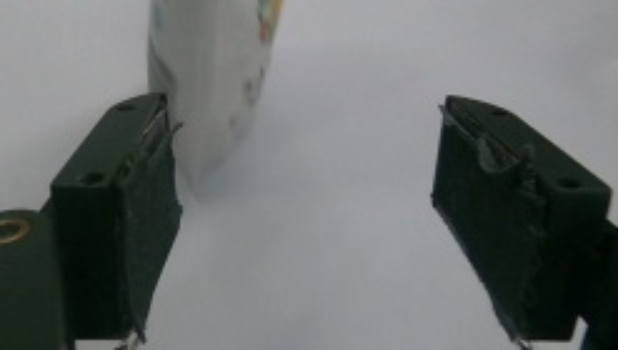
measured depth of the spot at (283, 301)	18.6 cm.
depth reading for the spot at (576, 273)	8.2 cm.
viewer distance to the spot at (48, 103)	21.6 cm.
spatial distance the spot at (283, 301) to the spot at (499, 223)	10.8 cm.
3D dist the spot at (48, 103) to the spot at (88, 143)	15.3 cm.
